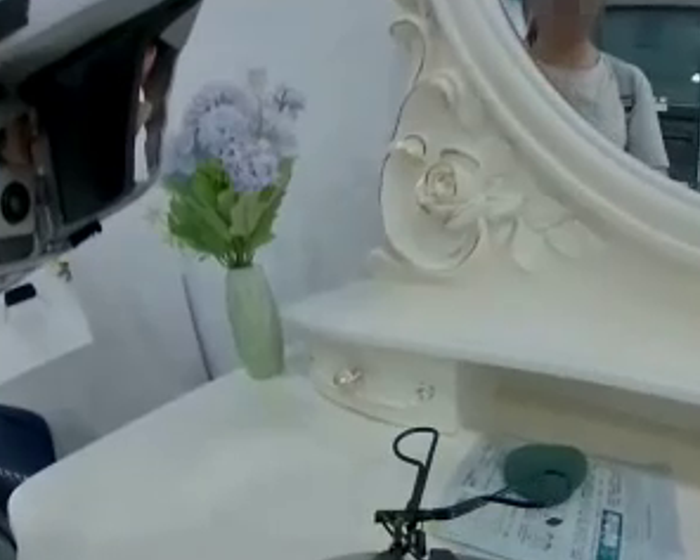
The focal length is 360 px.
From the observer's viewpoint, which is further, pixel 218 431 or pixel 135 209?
pixel 135 209

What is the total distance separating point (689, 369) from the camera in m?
0.14

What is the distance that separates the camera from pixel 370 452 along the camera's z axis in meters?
0.26

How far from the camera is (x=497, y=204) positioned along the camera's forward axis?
0.30 m

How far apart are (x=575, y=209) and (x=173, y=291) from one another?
84.4 cm

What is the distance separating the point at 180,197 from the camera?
1.117 ft

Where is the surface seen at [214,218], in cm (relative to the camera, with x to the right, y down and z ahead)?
(-12.7, -6.0, 34.5)

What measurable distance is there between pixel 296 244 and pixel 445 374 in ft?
1.15

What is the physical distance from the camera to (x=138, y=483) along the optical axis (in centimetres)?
25.8

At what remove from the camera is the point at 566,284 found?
271 mm

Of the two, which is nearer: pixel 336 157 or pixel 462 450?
pixel 462 450

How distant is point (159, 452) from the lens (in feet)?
0.98

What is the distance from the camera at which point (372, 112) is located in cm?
40.2

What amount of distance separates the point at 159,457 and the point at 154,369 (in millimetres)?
604

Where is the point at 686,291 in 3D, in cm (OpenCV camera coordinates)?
(24.8, -0.7, 19.9)

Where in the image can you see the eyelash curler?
[417,492]

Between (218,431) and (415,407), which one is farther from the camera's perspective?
(218,431)

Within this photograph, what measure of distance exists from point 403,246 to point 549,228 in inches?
6.04
